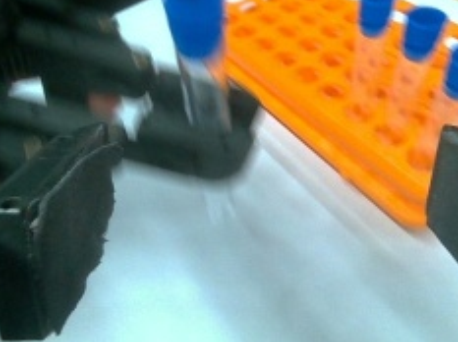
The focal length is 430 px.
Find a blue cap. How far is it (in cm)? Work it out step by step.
Location: (425, 18)
Edge pixels: (420, 59), (428, 9)
Size in the image = sqrt((428 - 420)^2 + (59 - 9)^2) = 51 px
Actual size ≈ 2.1 cm
Depth = focal length * actual size / size in the image = 430 * 2.1 / 51 = 17.7 cm
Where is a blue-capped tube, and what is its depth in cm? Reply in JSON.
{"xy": [376, 2], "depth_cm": 18.9}
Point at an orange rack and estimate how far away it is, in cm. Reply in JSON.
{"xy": [293, 4], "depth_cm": 33.3}
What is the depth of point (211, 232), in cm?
25.9
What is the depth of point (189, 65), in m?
0.12
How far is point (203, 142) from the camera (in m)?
0.14
